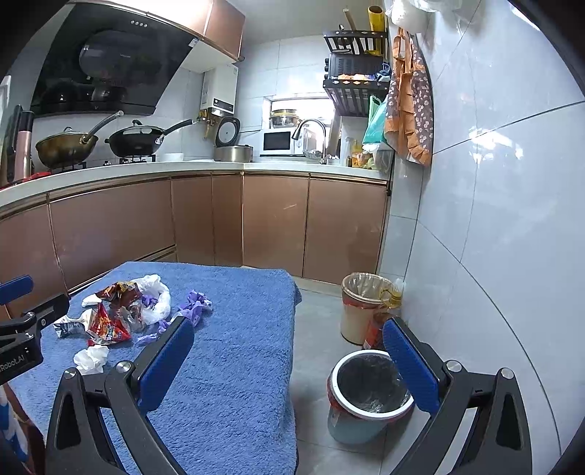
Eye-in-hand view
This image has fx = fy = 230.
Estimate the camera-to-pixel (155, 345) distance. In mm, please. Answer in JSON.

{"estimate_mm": 77}

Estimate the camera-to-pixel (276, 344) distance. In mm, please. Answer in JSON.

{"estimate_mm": 368}

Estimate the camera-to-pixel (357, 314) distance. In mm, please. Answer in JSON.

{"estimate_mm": 924}

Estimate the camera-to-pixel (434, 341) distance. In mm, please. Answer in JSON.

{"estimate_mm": 466}

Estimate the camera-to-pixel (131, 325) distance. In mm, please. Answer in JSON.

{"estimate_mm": 340}

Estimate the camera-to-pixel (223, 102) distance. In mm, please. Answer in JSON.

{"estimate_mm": 1519}

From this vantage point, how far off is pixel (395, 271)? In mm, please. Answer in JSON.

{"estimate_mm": 1055}

